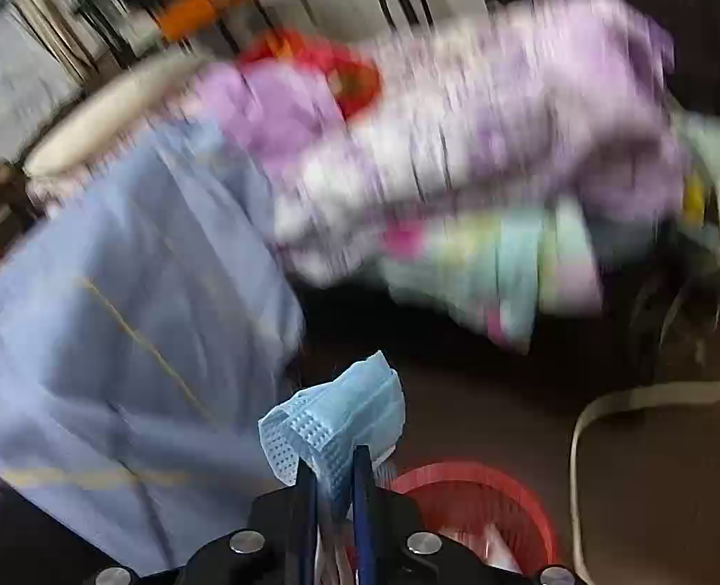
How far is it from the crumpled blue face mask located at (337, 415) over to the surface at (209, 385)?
30 cm
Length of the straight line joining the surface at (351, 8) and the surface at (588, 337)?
124 cm
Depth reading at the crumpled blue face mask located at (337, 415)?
12 cm
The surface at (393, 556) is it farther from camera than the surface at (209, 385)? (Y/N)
N
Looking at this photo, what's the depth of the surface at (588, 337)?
62 cm
